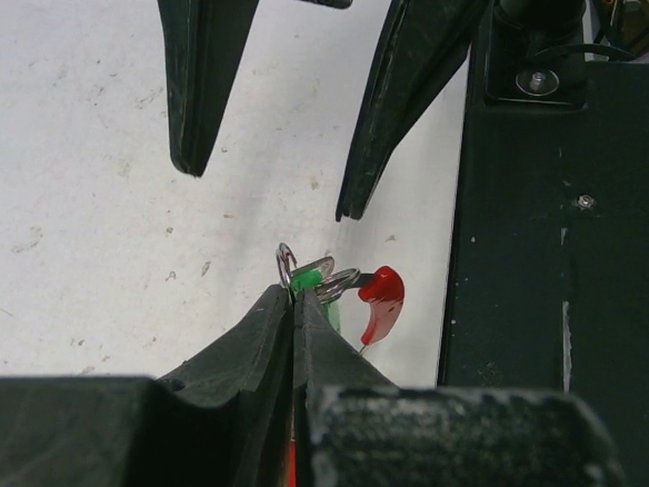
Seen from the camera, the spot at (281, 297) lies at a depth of 13.1 centimeters.
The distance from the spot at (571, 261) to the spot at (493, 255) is 4.5 centimeters.
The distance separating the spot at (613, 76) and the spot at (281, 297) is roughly 35.3 centimeters.
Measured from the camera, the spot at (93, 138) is 39.6 centimeters away.
